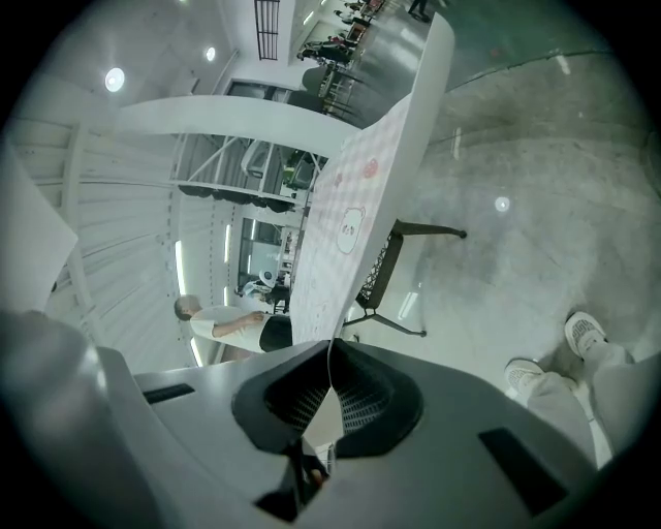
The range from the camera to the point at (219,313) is 43.4 inches.
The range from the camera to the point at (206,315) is 40.3 inches.
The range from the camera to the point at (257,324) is 44.3 inches.
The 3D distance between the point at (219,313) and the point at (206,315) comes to 4.4 inches.
